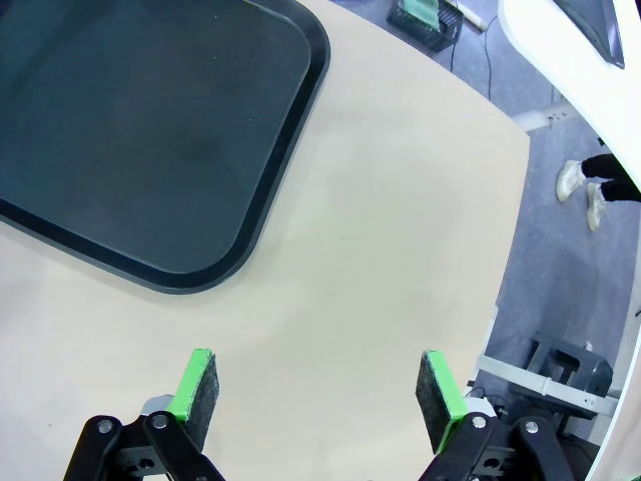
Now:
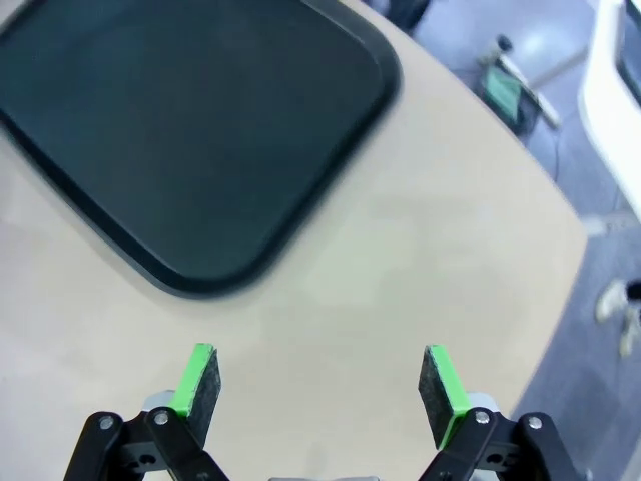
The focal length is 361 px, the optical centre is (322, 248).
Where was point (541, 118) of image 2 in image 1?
[464, 23]
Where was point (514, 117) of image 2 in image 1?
[437, 29]
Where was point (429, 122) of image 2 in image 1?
[360, 75]
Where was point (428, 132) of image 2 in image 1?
[361, 85]
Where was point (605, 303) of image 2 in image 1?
[564, 183]
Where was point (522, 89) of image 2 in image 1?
[440, 0]
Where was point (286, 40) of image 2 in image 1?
[211, 33]
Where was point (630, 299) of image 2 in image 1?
[588, 177]
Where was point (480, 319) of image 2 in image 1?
[446, 238]
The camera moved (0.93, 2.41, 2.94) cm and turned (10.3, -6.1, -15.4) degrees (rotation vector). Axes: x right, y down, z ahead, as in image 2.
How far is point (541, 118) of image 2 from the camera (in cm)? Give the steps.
Same point in image 1: (464, 23)
Lens distortion: too large to triangulate
Depth ≈ 141.5 cm
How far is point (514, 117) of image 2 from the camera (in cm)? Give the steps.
Same point in image 1: (437, 29)
Lens distortion: too large to triangulate
Depth ≈ 127.4 cm
